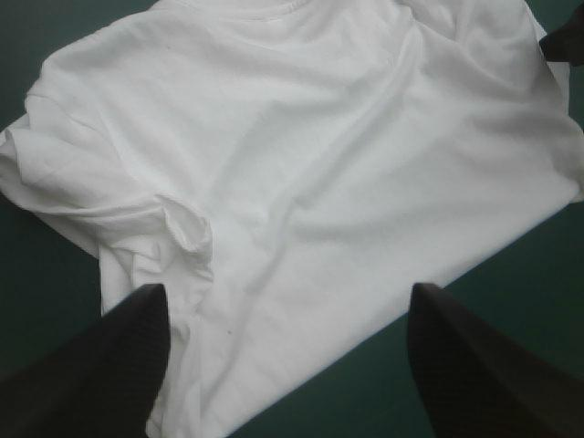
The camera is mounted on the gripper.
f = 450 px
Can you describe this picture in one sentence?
A crumpled white garment lies on a dark green surface, with the dark, blurry tips of a gripper at the bottom of the view.
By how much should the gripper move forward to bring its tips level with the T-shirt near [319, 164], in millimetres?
242
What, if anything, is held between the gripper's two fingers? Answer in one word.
Nothing
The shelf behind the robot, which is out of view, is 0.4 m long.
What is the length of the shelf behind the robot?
0.4 m
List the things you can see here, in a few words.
White shirt, dark green surface, dark gripper fingers
